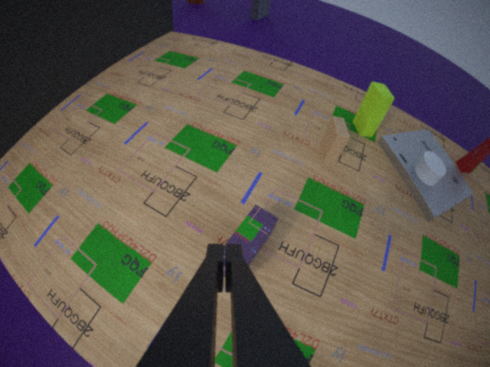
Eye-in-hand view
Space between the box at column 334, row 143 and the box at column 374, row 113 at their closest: 7.6cm
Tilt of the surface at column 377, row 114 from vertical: 0 deg
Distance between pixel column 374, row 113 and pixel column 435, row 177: 15.3cm
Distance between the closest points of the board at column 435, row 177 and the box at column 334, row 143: 10.8cm
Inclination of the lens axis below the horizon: 55 deg
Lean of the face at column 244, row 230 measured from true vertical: 90 deg
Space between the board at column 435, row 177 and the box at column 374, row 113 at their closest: 1.4cm
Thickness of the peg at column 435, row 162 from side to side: 5.3cm
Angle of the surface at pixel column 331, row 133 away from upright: 0 deg
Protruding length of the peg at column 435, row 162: 3.1cm
